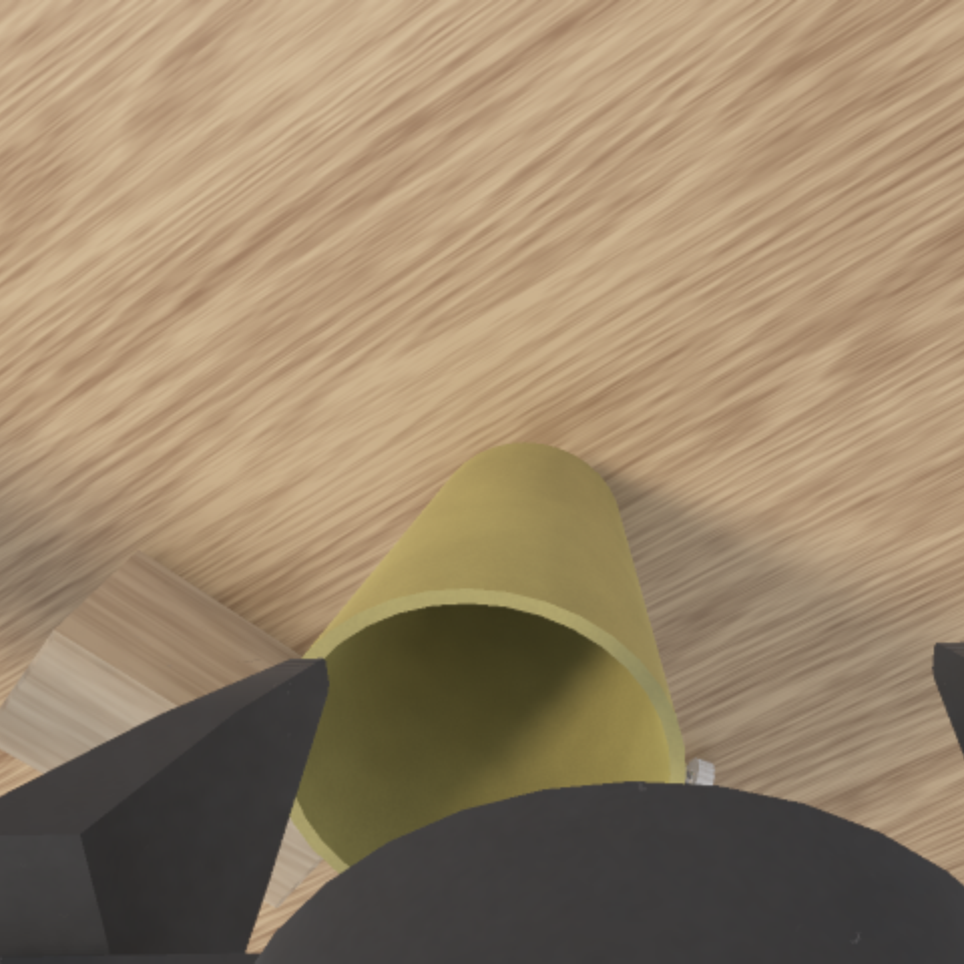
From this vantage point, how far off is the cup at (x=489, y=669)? I'd say 25.9 cm.
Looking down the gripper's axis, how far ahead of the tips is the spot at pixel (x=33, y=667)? 10.1 cm ahead.
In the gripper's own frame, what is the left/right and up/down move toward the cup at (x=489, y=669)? The offset is 3.6 cm left and 6.7 cm down.
